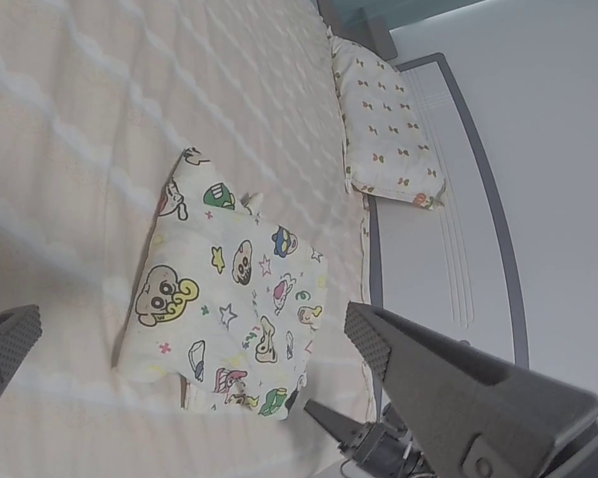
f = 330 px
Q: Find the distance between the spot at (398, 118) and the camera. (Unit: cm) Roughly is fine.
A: The spot at (398, 118) sits about 117 centimeters away.
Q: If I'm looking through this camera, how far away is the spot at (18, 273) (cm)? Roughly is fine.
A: Close to 14 centimeters.
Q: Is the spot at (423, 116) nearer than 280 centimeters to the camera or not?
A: yep
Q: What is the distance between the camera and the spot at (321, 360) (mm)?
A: Looks like 621 millimeters.
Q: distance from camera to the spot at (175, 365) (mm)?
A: I'd say 221 millimeters.
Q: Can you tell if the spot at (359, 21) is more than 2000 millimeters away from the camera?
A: nope
